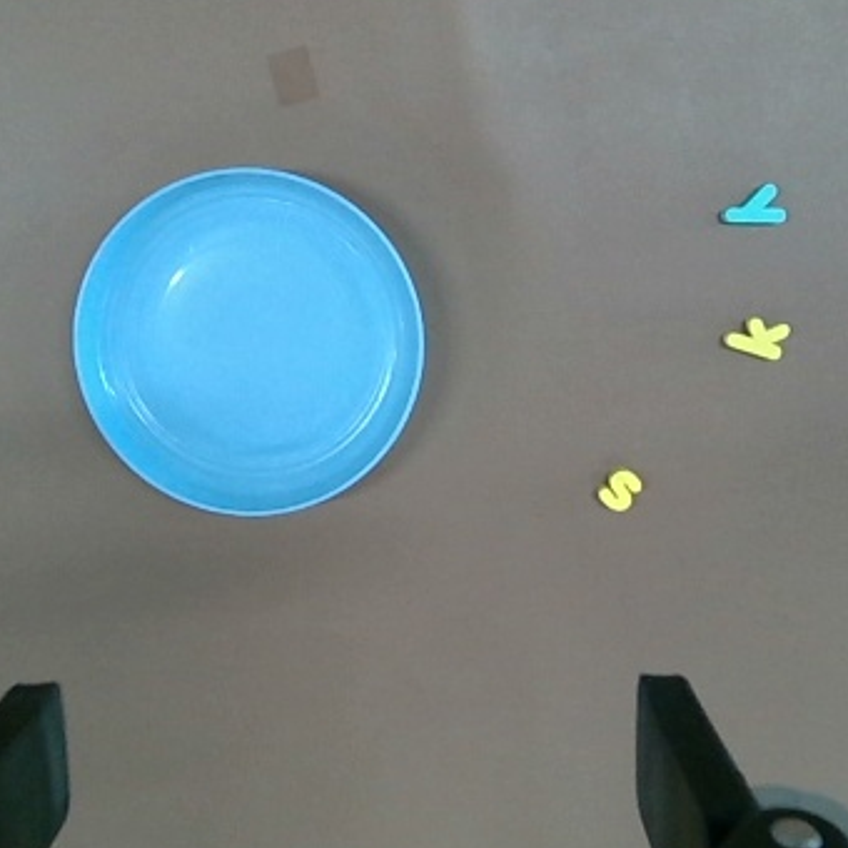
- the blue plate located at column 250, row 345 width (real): 19.9 cm
